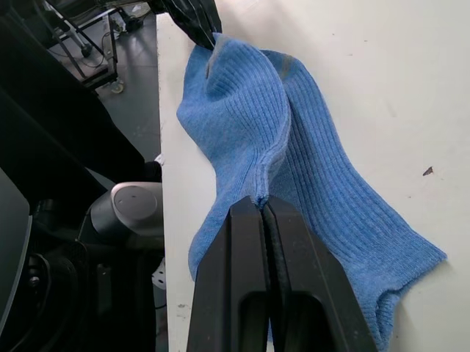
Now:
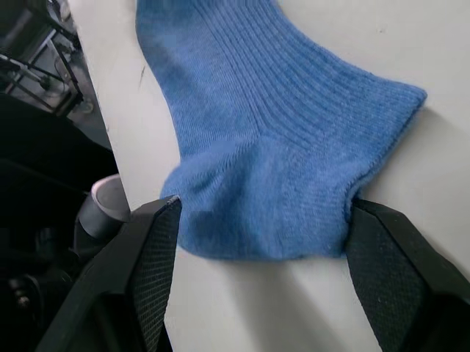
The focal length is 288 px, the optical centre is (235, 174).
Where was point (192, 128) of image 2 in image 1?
hidden
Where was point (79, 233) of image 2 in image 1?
[87, 225]
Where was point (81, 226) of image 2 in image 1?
[90, 219]
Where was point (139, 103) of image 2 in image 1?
[198, 157]
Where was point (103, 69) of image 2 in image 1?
[172, 107]
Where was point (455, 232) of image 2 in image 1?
out of view
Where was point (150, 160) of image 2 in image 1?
[195, 214]
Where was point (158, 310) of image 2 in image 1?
on the gripper
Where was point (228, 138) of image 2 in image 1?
hidden
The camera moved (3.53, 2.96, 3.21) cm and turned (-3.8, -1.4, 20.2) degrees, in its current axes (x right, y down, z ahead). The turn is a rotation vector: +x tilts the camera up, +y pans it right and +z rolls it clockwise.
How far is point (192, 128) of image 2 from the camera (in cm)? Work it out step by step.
Match in image 1: hidden, so can't triangulate
Depth ≈ 15.5 cm
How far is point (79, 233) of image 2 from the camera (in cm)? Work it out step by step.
Match in image 1: (87, 225)
Lens distortion: small
With the camera's turn undone = (87, 225) rotated by (3.8, 1.4, -20.2) degrees = (120, 251)
Shift in x = 120 - 79 = 41 px
Pixels from centre = 120 - 235 = -115 px
Depth = (focal length · move right - pixels from centre · move ahead) / shift = (288 · 3.53 - (-115) · 3.21) / 41 = (1016.64 - (-369.15)) / 41 = 1385.79 / 41 = 33.8 cm
